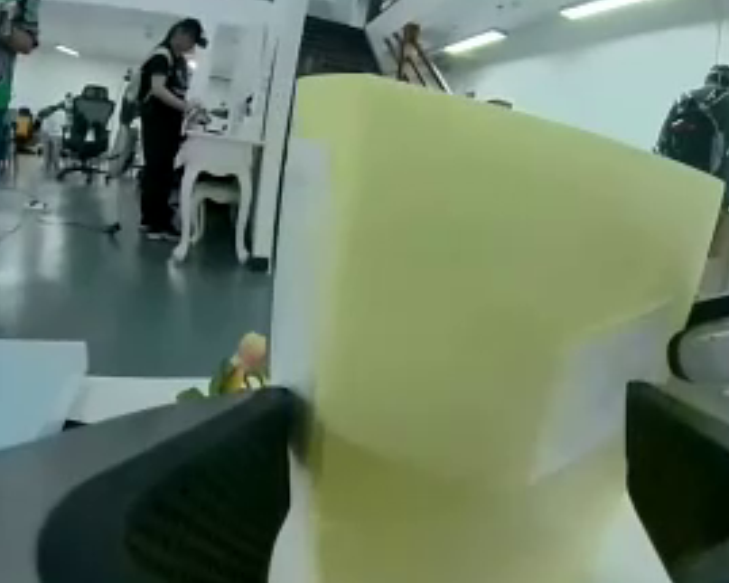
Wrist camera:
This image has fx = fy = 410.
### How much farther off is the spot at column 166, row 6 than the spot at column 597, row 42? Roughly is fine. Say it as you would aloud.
one hundred seventy-five centimetres

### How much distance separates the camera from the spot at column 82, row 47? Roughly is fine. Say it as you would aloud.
four hundred ninety-four centimetres

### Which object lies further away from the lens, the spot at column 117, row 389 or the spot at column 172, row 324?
the spot at column 172, row 324

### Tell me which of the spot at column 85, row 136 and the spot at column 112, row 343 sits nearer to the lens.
the spot at column 112, row 343

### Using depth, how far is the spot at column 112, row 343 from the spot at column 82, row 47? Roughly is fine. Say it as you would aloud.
five hundred eighty-seven centimetres

